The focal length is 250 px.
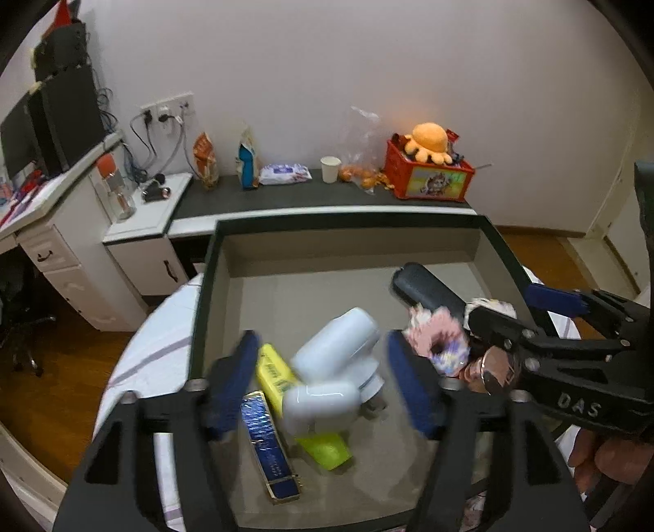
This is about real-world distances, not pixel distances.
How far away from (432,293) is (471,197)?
1.307m

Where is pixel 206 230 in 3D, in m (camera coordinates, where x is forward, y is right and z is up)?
(0.750, -0.369, 0.126)

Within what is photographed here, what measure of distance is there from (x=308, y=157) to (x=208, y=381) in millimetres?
1029

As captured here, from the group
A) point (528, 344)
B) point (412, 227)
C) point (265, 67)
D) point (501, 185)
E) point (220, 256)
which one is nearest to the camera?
point (528, 344)

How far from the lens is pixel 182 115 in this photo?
2.418 ft

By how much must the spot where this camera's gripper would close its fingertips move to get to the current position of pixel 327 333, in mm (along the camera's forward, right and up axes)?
(17, 4, -4)

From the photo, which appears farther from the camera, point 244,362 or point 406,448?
point 406,448

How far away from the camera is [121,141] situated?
717mm

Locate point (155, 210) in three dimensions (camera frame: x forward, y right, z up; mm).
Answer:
(758, -600, 215)

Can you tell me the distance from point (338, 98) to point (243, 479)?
3.413ft

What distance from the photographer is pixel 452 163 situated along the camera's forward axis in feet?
2.742

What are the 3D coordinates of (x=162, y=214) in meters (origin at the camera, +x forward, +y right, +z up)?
(0.745, -0.558, 0.192)

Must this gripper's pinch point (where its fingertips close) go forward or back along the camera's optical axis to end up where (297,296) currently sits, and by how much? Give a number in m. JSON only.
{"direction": "forward", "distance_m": 0.094}

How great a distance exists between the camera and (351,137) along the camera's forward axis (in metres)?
0.858

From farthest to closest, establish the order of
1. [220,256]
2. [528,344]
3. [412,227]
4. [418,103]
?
[418,103], [412,227], [220,256], [528,344]

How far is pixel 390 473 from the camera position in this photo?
12.9 centimetres

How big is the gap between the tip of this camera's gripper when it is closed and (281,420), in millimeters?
78

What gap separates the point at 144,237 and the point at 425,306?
2.812 ft

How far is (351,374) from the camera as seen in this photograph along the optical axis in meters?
0.142

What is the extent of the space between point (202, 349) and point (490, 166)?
1464mm

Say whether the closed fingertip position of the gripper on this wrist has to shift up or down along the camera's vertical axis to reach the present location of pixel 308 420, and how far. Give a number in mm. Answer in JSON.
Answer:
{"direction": "down", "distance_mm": 42}

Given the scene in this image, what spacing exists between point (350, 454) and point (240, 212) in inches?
31.53

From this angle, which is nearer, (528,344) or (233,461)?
(528,344)

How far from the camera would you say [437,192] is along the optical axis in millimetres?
890

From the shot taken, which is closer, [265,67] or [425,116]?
[265,67]

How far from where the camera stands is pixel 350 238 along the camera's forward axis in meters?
0.235

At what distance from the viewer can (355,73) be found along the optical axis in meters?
0.716
